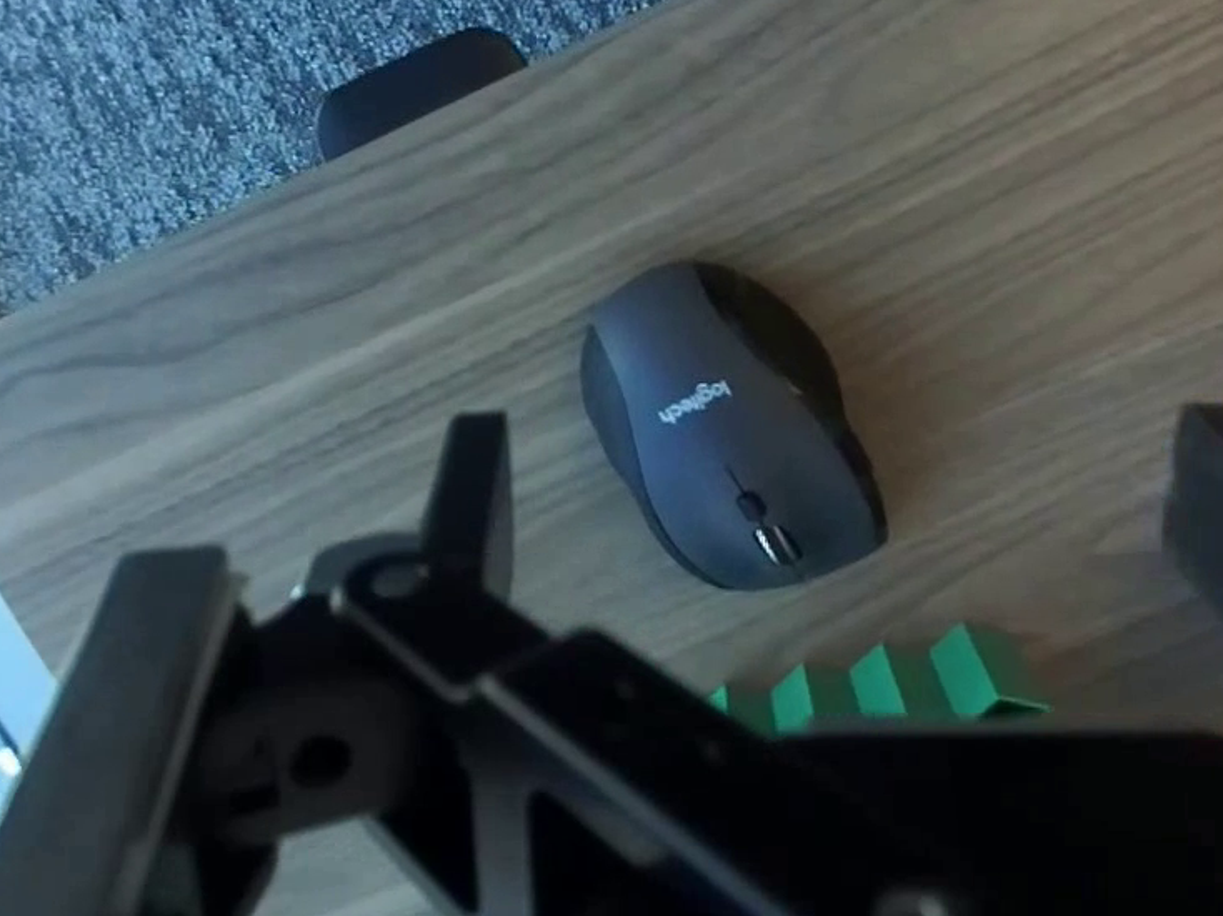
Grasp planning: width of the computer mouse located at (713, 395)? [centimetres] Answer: 6.7 centimetres
